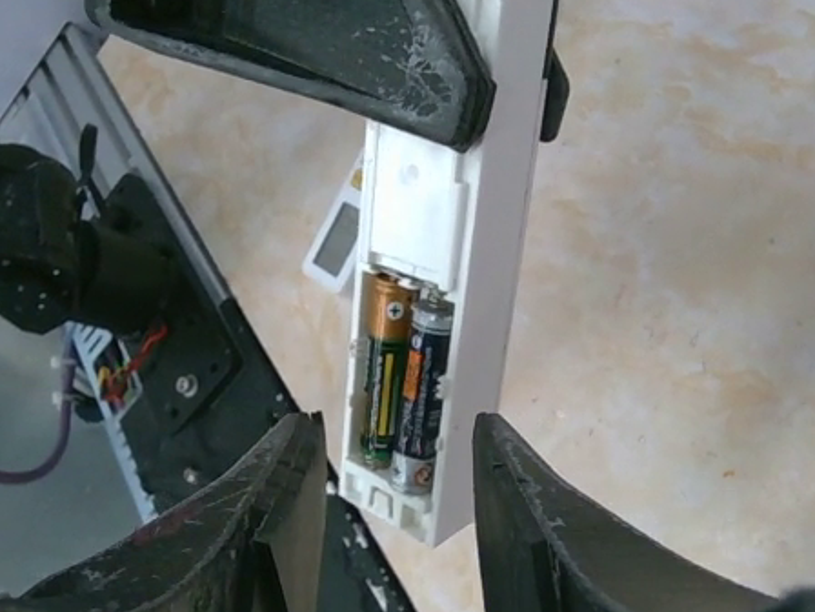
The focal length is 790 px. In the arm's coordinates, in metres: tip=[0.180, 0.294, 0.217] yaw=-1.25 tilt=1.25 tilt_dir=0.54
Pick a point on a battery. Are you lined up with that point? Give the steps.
Battery: pixel (412, 474)
Spot straight below the gripper: (442, 442)
Offset right in the image ≈ -0.009 m
Offset up in the image ≈ -0.006 m
Image right, in the arm's axes = (cos(yaw), sin(yaw)) = (cos(-1.25), sin(-1.25)) = (0.315, -0.949)
Image up, in the arm's axes = (-sin(yaw), cos(yaw)) = (0.949, 0.315)
Move = offset right × image right + offset up × image up = -0.009 × (0.315, -0.949) + (-0.006) × (0.949, 0.315) = (-0.009, 0.007) m
Target = tip + move = (0.180, 0.294) + (-0.009, 0.007) = (0.171, 0.301) m
Length of the move = √((-0.009)² + 0.007²) = 0.011 m
Lined up (within 0.02 m)? 0.011 < 0.02, so yes
